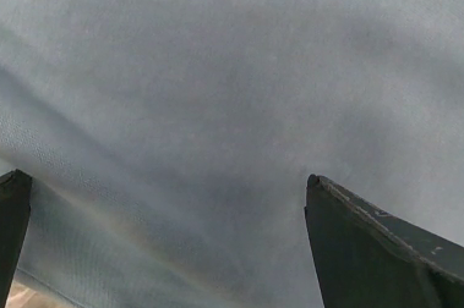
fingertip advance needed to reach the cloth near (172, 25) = 31 millimetres
